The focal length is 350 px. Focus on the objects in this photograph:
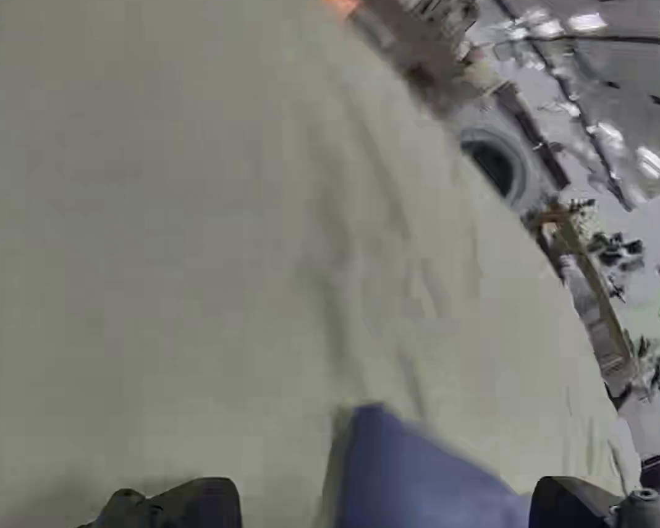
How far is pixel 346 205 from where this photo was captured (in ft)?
0.738

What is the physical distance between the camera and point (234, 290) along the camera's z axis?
140mm

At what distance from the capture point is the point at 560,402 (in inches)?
15.91

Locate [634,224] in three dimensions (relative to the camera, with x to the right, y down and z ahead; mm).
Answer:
(5733, -1027, 5024)

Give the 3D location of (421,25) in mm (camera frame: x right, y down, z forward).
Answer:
(344, -1039, 1273)

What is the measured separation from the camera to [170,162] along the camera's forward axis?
144 mm

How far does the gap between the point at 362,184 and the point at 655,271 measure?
26.225ft

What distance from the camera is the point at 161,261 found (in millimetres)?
123

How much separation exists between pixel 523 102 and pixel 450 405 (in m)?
1.489

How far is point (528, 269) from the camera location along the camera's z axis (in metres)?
0.602

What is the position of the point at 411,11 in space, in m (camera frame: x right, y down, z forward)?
(0.290, -1.078, 1.230)

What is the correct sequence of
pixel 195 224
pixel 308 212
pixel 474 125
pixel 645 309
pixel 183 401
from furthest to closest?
pixel 645 309, pixel 474 125, pixel 308 212, pixel 195 224, pixel 183 401

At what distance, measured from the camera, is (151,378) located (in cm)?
10.1

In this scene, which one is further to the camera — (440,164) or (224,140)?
(440,164)

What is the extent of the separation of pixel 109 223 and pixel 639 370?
5.000 m

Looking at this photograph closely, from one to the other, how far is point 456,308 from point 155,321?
23.0 centimetres

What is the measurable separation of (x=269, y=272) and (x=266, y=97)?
132mm

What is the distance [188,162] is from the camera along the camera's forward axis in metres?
0.151

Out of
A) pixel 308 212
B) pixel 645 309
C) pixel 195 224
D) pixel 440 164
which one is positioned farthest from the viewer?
pixel 645 309

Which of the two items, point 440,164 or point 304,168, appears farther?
point 440,164

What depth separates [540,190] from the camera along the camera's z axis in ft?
4.695

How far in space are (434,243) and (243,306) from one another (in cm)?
21.2

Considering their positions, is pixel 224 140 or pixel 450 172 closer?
pixel 224 140
